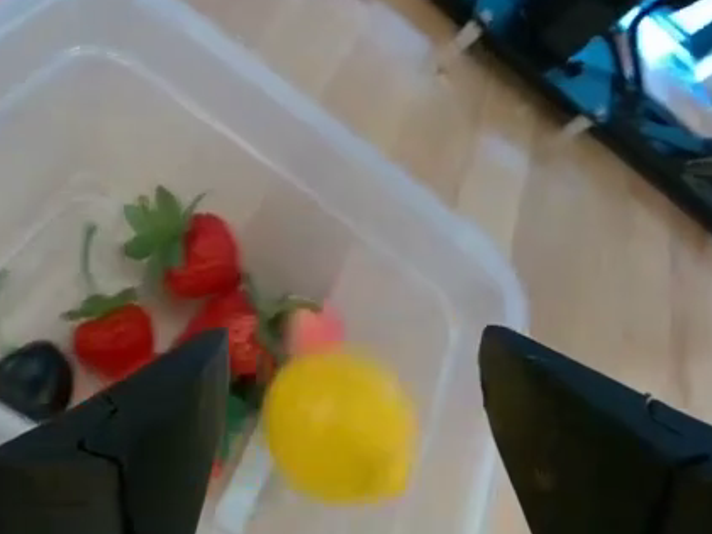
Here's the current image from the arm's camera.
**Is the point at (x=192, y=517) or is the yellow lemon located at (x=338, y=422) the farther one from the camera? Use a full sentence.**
Between the yellow lemon located at (x=338, y=422) and the point at (x=192, y=517), the one that lies farther from the camera is the yellow lemon located at (x=338, y=422).

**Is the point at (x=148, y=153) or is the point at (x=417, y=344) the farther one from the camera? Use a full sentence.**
Between the point at (x=417, y=344) and the point at (x=148, y=153), the one that lies farther from the camera is the point at (x=417, y=344).

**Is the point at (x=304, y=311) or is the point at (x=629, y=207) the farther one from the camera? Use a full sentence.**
Between the point at (x=629, y=207) and the point at (x=304, y=311), the one that lies farther from the camera is the point at (x=629, y=207).

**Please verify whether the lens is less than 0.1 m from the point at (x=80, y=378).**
no

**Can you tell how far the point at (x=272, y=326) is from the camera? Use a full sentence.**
From the viewpoint of this photo, the point at (x=272, y=326) is 0.201 m away.

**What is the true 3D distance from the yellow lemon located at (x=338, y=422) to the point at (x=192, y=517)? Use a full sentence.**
Measured in 3D, the distance from the yellow lemon located at (x=338, y=422) to the point at (x=192, y=517) is 0.083 m.

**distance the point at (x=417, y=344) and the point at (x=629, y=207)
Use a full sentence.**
The point at (x=417, y=344) and the point at (x=629, y=207) are 0.252 m apart.

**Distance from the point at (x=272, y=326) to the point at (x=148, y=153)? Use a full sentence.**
The distance of the point at (x=148, y=153) from the point at (x=272, y=326) is about 0.090 m.

